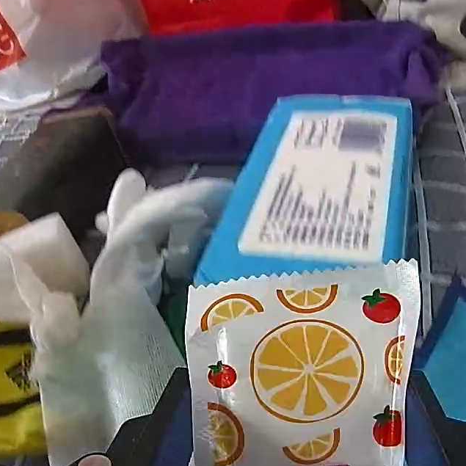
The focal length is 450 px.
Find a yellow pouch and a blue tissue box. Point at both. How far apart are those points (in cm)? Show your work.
Yellow pouch: pixel (1, 404), depth ≈ 20.1 cm
Blue tissue box: pixel (327, 191), depth ≈ 21.8 cm
Gap in the image plane ≈ 21.0 cm
Depth gap = 21.8 - 20.1 = 1.7 cm
Straight-line distance = sqrt(gap in the image plane^2 + depth gap^2) = sqrt(21.0^2 + 1.7^2) = 21.1 cm
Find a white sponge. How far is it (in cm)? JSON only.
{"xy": [26, 272], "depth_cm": 22.1}
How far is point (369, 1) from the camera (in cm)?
43.2
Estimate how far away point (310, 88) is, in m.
0.399
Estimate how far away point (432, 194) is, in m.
0.287
